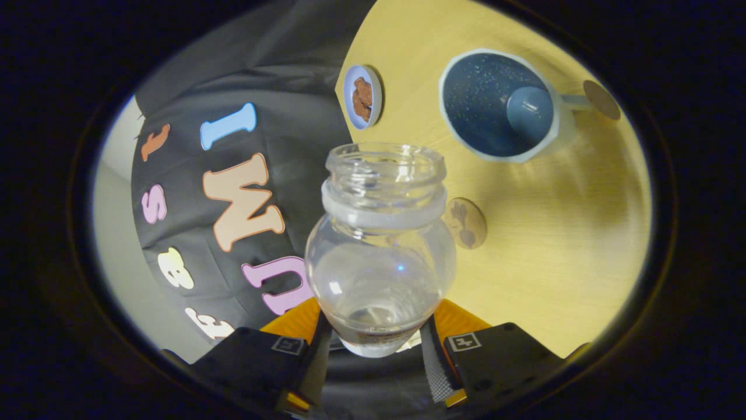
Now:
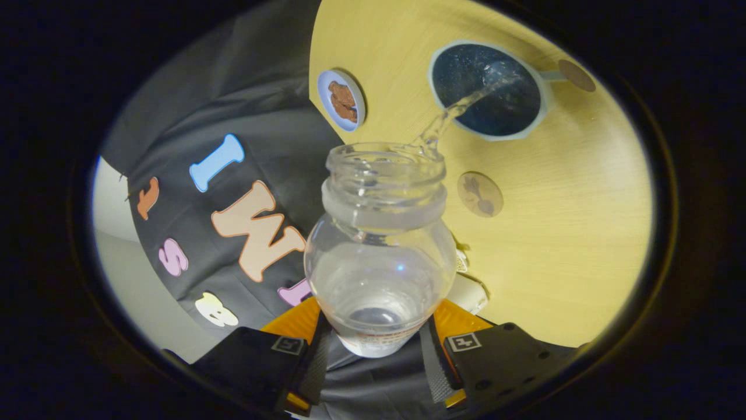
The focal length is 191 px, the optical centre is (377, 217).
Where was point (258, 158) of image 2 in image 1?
[267, 133]
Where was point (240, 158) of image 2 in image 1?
[250, 128]
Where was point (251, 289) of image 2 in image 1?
[216, 256]
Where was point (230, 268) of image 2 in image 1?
[203, 230]
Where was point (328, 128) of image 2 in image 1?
[342, 121]
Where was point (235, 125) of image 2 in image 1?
[258, 96]
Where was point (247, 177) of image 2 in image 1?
[251, 147]
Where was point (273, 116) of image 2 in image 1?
[297, 96]
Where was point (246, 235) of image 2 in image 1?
[229, 202]
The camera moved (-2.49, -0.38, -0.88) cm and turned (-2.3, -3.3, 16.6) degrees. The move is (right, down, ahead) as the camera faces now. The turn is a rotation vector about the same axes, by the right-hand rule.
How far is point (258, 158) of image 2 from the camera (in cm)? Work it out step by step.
Match in image 1: (267, 133)
Lens distortion: too large to triangulate
Estimated depth ~ 63.3 cm
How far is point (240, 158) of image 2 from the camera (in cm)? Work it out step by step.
Match in image 1: (250, 128)
Lens distortion: too large to triangulate
Estimated depth ~ 61.3 cm
